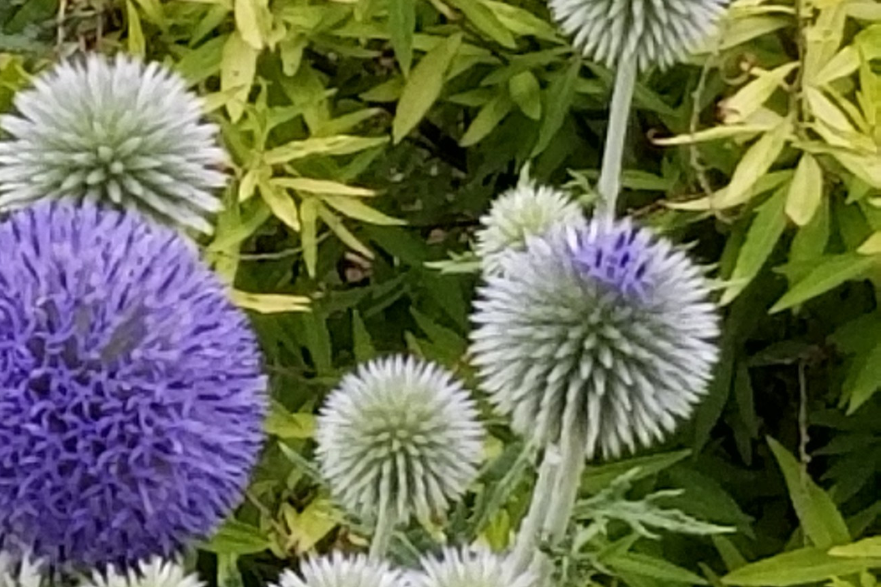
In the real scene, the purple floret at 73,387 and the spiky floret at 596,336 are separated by 107 mm, point to point.
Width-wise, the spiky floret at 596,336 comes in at 34 mm.
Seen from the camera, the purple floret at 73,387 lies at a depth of 398 mm.
